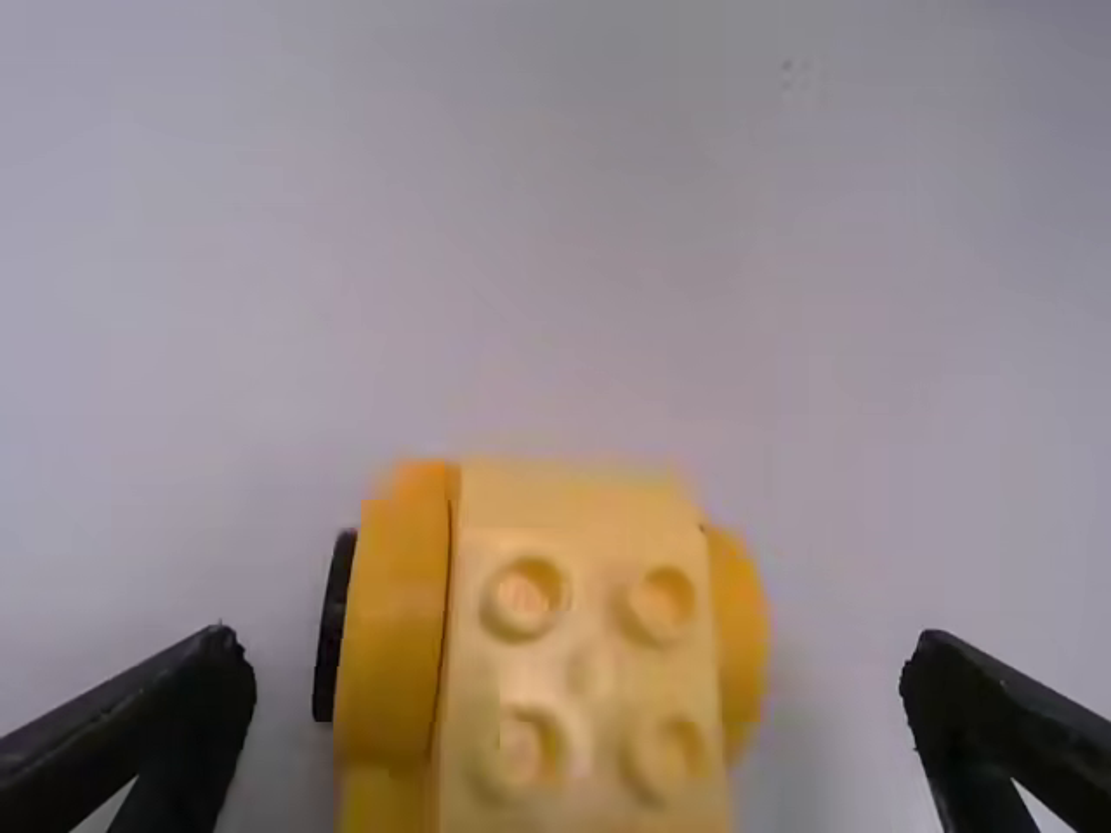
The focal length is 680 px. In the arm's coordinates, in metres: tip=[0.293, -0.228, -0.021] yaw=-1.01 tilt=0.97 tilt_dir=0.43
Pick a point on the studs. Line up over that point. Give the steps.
Studs: at (526, 596)
Going straight down, the gripper lands at: (573, 668)
Error right in the picture ≈ -0.010 m
Error up in the picture ≈ 0.004 m
Picture right, in the arm's axes = (cos(yaw), sin(yaw)) = (cos(-1.01), sin(-1.01)) = (0.532, -0.847)
Picture up, in the arm's axes = (-sin(yaw), cos(yaw)) = (0.847, 0.532)
Move = error right · picture right + error up · picture up = -0.010 · (0.532, -0.847) + 0.004 · (0.847, 0.532) = (-0.002, 0.011) m
Target = tip + move = (0.293, -0.228) + (-0.002, 0.011) = (0.291, -0.217) m
Distance to move = √((-0.002)² + 0.011²) = 0.011 m
Lined up before moving (within 0.02 m)? 0.011 < 0.02, so yes
